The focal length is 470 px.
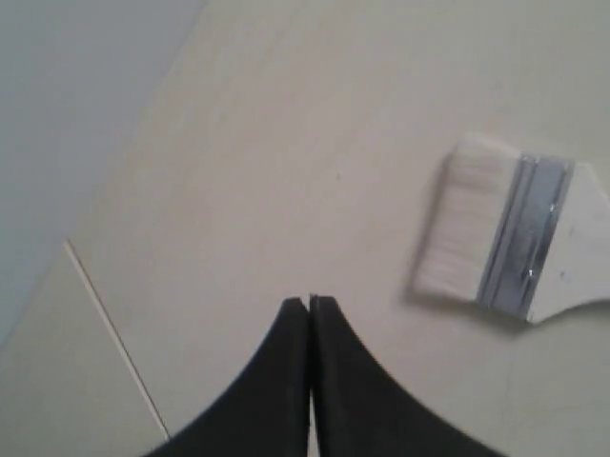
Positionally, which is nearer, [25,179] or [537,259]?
[537,259]

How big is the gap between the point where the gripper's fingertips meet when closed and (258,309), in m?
0.279

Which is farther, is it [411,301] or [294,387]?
[411,301]

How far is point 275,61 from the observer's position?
15.37 inches

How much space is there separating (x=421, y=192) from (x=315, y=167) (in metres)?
0.088

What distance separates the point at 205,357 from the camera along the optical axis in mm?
424

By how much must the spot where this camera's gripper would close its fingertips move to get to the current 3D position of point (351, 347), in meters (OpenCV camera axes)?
(0.007, -0.005, -0.030)

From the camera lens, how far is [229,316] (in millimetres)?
409

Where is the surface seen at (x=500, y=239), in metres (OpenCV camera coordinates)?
(0.119, 0.019, 0.284)

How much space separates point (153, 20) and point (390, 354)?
1.149ft

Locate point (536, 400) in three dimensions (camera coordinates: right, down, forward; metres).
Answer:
(0.133, 0.110, 0.270)

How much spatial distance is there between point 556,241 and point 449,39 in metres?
0.143

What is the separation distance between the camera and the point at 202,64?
1.446ft

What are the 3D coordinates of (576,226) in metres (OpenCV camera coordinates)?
(0.151, 0.010, 0.262)

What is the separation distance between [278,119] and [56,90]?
0.671ft

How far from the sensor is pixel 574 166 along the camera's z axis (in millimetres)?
263

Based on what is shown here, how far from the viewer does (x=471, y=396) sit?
0.954 feet

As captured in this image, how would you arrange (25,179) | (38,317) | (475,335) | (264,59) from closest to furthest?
(475,335) → (264,59) → (25,179) → (38,317)

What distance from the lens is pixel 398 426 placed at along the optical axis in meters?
0.064

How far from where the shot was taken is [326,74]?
1.183ft

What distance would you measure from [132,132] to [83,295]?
7.75 inches

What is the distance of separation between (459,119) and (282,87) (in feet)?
0.494

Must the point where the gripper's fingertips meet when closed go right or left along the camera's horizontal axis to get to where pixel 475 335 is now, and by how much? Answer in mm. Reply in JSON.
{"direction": "right", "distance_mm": 104}

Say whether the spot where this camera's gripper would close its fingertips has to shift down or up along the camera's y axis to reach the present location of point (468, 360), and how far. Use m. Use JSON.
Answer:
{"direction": "down", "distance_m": 0.063}

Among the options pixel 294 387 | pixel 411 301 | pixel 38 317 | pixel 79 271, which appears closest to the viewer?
pixel 294 387

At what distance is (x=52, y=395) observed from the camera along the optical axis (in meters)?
0.568

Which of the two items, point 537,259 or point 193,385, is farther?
point 193,385
